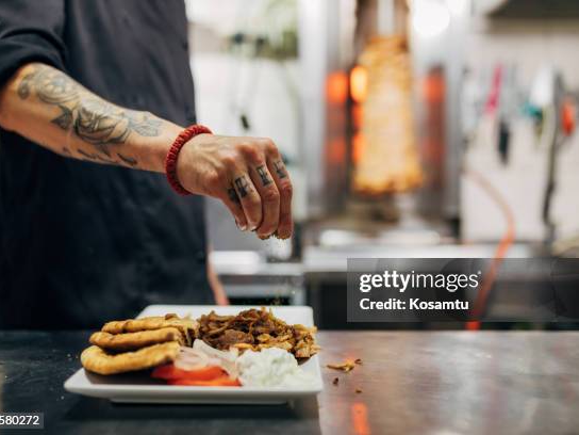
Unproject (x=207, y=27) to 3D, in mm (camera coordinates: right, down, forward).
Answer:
(-366, -842, 2638)

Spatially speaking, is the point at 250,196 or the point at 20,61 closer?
the point at 250,196

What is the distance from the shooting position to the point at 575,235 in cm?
280

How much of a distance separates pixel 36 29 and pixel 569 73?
2.47 meters

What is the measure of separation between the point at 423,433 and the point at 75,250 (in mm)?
907

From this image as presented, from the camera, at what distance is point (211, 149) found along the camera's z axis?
0.81 meters

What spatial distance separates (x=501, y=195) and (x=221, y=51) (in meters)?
1.45

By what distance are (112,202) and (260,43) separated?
58.4 inches

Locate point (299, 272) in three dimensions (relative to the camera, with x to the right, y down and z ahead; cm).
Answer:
(4, 20, 214)

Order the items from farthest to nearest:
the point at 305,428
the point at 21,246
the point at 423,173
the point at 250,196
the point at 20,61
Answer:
1. the point at 423,173
2. the point at 21,246
3. the point at 20,61
4. the point at 250,196
5. the point at 305,428

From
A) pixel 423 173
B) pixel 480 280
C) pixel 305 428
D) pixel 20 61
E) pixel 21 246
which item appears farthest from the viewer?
pixel 423 173

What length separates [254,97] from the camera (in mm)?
2634

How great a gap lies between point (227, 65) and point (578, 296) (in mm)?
1710

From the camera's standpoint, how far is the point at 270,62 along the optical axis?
262 cm

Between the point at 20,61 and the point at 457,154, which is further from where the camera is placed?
the point at 457,154

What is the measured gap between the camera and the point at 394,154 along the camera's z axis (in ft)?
7.87

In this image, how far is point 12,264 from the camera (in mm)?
1336

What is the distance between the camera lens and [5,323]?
1354 millimetres

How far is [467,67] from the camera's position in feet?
9.00

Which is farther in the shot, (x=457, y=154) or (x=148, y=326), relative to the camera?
(x=457, y=154)

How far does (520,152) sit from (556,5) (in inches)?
26.1

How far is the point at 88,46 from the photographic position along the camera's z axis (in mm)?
1322

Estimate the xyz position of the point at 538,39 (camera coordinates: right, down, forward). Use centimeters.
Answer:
(115, -82, 276)
